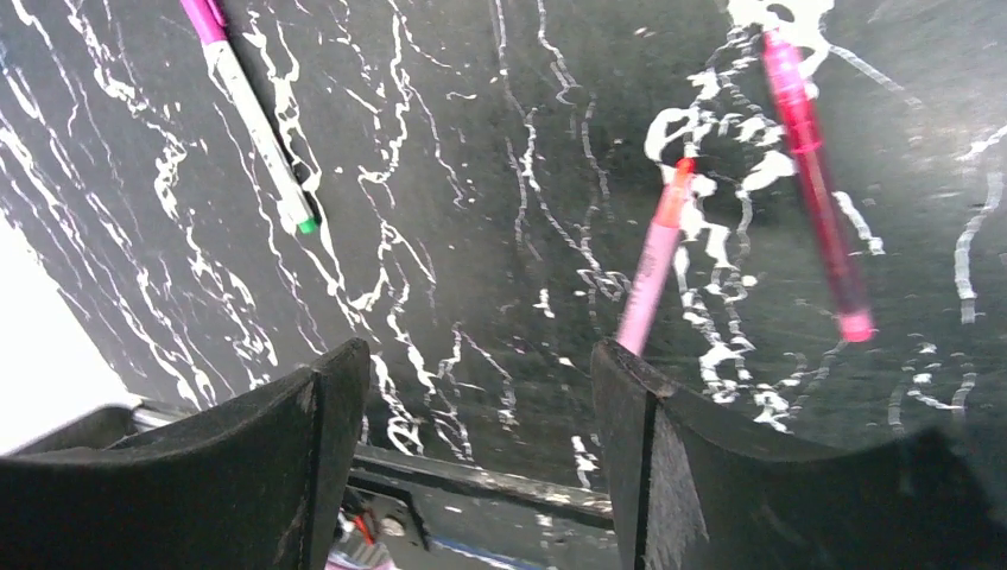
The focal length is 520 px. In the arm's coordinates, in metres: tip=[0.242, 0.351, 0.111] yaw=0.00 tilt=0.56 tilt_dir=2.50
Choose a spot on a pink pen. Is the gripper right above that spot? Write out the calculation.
Pink pen: at (795, 107)
Spot straight below the gripper: (581, 227)
Offset right in the picture ≈ 0.068 m
Offset up in the picture ≈ 0.058 m
Picture right, in the arm's axes = (cos(yaw), sin(yaw)) = (cos(0.00), sin(0.00)) = (1.000, 0.000)
Picture up, in the arm's axes = (-sin(yaw), cos(yaw)) = (0.000, 1.000)
Move = offset right × picture right + offset up × picture up = 0.068 × (1.000, 0.000) + 0.058 × (0.000, 1.000) = (0.068, 0.058) m
Goal = tip + move = (0.242, 0.351) + (0.068, 0.058) = (0.310, 0.409) m
Distance to move = √(0.068² + 0.058²) = 0.089 m
Lined up (within 0.02 m)? 0.089 ≥ 0.02, so no
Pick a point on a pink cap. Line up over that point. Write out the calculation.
Pink cap: at (211, 35)
Spot straight below the gripper: (581, 227)
Offset right in the picture ≈ -0.184 m
Offset up in the picture ≈ 0.070 m
Picture right, in the arm's axes = (cos(yaw), sin(yaw)) = (cos(0.00), sin(0.00)) = (1.000, 0.000)
Picture up, in the arm's axes = (-sin(yaw), cos(yaw)) = (0.000, 1.000)
Move = offset right × picture right + offset up × picture up = -0.184 × (1.000, 0.000) + 0.070 × (0.000, 1.000) = (-0.184, 0.070) m
Goal = tip + move = (0.242, 0.351) + (-0.184, 0.070) = (0.058, 0.421) m
Distance to move = √((-0.184)² + 0.070²) = 0.197 m
Already lined up (within 0.02 m)? 0.197 ≥ 0.02, so no
